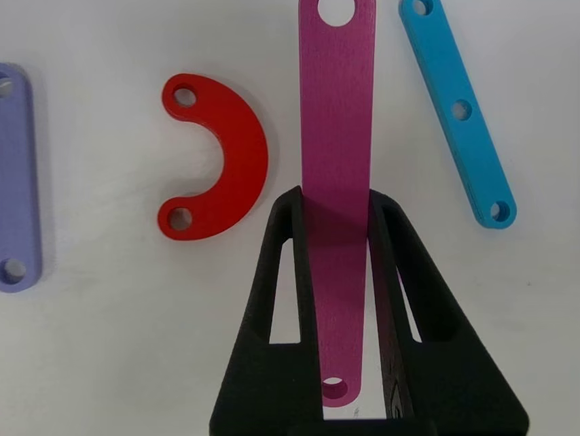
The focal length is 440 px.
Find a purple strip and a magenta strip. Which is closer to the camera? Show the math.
Purple strip: at (7, 177), depth ≈ 16.7 cm
Magenta strip: at (337, 117), depth ≈ 11.2 cm
Comparison: 11.2 < 16.7
Closer: magenta strip
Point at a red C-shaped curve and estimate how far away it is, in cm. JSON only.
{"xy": [246, 157], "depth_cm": 18.5}
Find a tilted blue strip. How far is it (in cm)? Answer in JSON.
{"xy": [458, 107], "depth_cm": 20.6}
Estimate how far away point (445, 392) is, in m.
0.07
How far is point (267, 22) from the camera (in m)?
0.19
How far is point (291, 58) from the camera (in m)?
0.20
